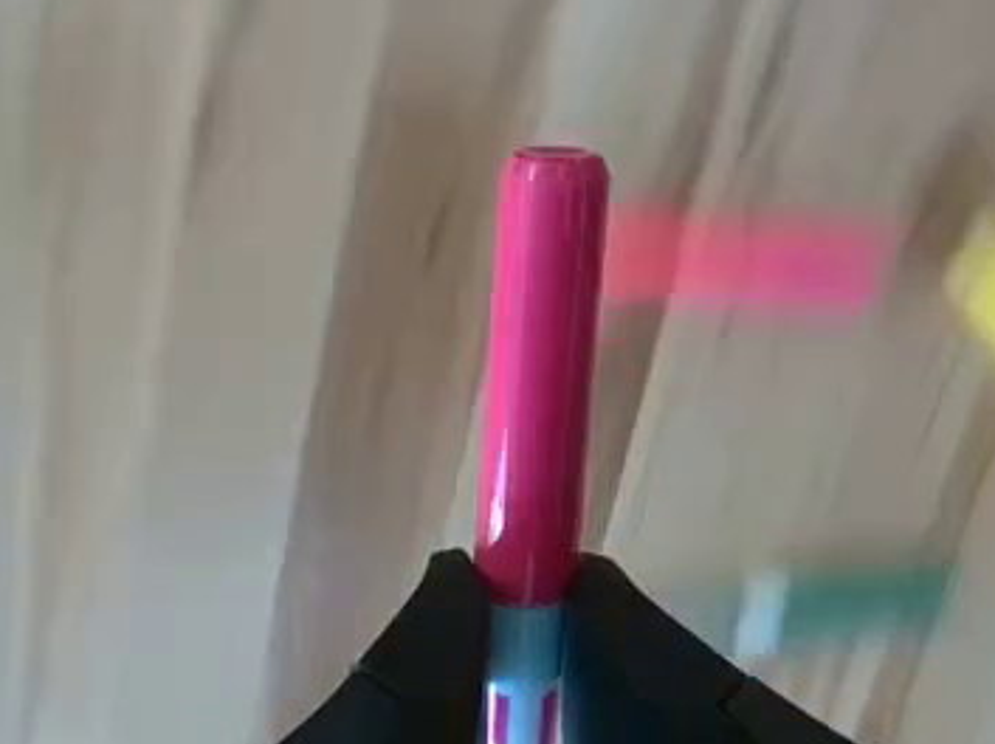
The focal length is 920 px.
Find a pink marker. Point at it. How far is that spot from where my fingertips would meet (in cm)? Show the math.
Where the fingertips would meet: at (537, 608), depth ≈ 11.0 cm
Pink marker: at (553, 176), depth ≈ 8.3 cm
Ahead = object depth − fingertip depth = 8.3 − 11.0 = -2.7 cm
Right of the fingertips ≈ -0.1 cm
Down from the fingertips ≈ -4.4 cm
Straight-line distance = √(ahead² + right² + down²) = √((-2.7)² + (-0.1)² + (-4.4)²) = 5.2 cm
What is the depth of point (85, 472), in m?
0.255
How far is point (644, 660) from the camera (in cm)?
7.8
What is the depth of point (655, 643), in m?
0.081
